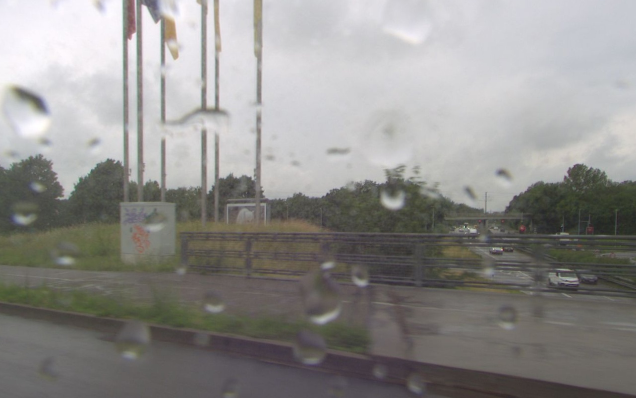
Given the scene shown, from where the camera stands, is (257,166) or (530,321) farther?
(257,166)

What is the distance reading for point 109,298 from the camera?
8.13m

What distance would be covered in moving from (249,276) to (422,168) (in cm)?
564

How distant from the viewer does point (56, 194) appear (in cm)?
7079

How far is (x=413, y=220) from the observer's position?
1362cm

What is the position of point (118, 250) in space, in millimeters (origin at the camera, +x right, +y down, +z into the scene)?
(-7524, 1862, 18170)

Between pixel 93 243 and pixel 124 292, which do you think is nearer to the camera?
pixel 124 292

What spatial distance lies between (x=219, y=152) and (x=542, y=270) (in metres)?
27.4

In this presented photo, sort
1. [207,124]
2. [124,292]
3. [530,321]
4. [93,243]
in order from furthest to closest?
1. [207,124]
2. [93,243]
3. [124,292]
4. [530,321]

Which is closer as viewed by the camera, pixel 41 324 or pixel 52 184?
pixel 41 324

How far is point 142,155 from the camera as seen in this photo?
25.9 metres

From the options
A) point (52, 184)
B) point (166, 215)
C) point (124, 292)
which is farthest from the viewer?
point (52, 184)

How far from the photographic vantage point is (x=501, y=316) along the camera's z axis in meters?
6.91

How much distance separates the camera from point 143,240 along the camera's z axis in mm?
16152

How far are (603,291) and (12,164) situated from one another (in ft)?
253

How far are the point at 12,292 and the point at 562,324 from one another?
9.85 m

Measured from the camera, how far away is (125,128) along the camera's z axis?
28.7m

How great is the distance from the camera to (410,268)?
39.6 ft

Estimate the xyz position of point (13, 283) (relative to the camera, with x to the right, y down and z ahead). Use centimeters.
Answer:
(-636, 169, 996)

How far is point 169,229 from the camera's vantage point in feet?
52.3

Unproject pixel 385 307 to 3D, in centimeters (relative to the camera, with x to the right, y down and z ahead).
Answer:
(105, 163, 751)

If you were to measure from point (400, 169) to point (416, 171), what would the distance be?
612 mm

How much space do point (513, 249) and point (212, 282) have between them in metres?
6.20
